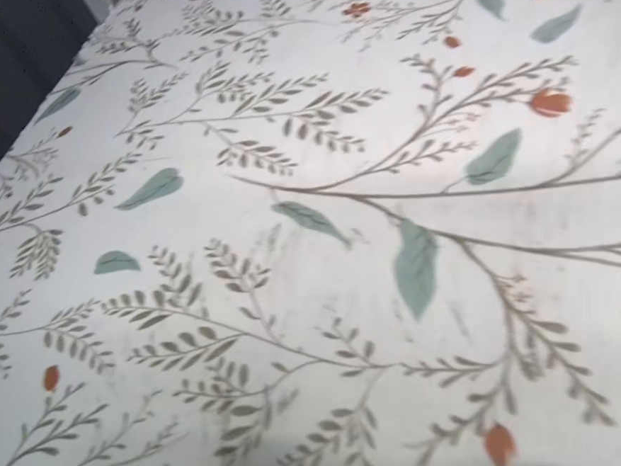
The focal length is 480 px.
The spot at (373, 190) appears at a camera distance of 18.7 centimetres.
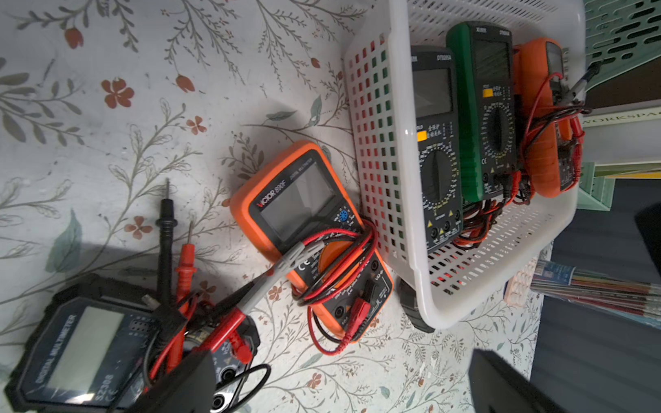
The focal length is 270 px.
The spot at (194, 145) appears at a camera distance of 19.9 centimetres.
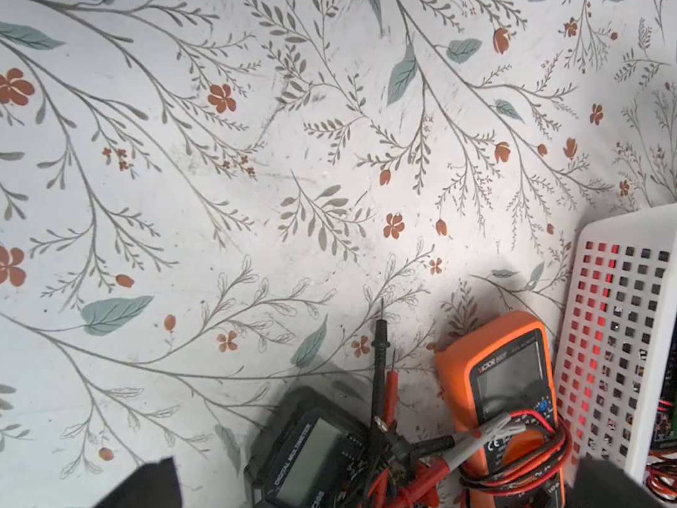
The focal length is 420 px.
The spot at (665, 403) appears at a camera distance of 36.0 centimetres.
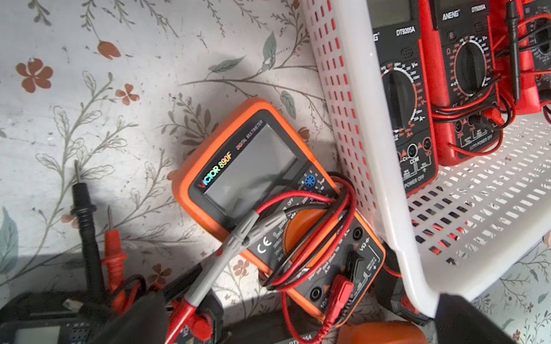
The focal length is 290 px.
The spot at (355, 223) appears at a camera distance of 22.1 centimetres.
